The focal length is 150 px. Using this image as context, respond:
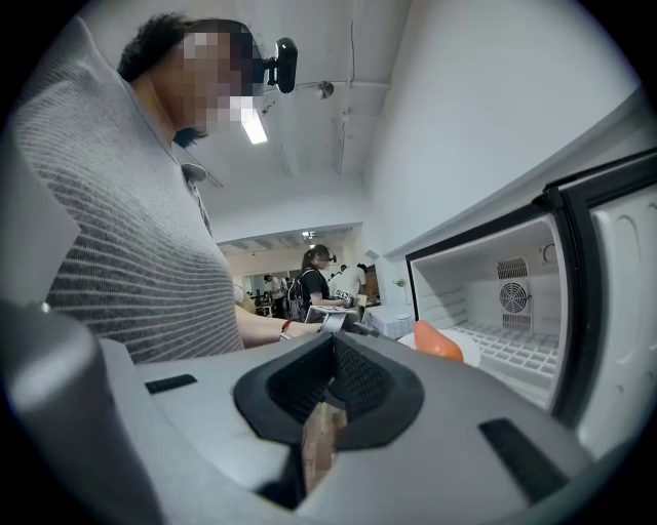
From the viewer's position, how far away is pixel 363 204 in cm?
275.1

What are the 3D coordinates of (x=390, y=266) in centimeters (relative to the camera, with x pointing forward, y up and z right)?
(239.8, -13.3, 96.4)

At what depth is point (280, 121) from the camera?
153.5cm

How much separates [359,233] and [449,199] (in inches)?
79.88

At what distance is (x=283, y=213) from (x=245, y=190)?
3.038 ft

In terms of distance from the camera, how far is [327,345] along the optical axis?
0.096m

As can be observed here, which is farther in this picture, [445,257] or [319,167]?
[319,167]

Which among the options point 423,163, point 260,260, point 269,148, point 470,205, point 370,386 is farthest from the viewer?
point 260,260

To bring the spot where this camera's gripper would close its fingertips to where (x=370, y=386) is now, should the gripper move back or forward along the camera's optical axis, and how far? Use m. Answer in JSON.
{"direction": "back", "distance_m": 0.043}

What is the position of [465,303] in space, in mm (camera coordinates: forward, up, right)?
(417, -154, 459)

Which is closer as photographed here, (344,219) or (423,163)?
(423,163)

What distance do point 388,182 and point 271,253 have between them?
3.481 m

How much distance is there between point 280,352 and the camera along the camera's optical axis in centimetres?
7.3

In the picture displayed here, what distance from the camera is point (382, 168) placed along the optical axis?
1.961 m

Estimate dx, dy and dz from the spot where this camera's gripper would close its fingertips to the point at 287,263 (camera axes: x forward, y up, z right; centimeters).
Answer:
(411.4, -9.0, -118.6)

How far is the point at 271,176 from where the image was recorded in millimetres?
2634

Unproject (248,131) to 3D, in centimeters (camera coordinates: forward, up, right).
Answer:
(126.6, 135.2, -87.4)

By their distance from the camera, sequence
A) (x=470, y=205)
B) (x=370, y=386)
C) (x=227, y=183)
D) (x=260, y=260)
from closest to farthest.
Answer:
(x=370, y=386) → (x=470, y=205) → (x=227, y=183) → (x=260, y=260)

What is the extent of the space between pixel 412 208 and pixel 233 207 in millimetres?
2903

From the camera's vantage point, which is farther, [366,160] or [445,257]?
[366,160]

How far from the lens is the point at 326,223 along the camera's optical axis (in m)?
2.666

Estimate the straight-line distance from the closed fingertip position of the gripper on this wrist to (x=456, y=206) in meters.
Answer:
1.278

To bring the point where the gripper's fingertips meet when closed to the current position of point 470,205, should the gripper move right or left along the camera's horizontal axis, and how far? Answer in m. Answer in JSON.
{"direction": "right", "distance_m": 0.915}

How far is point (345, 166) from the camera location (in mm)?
2571

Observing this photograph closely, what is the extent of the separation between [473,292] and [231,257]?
4948 mm

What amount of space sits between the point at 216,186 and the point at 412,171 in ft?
10.863

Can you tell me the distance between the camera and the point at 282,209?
261.3 centimetres
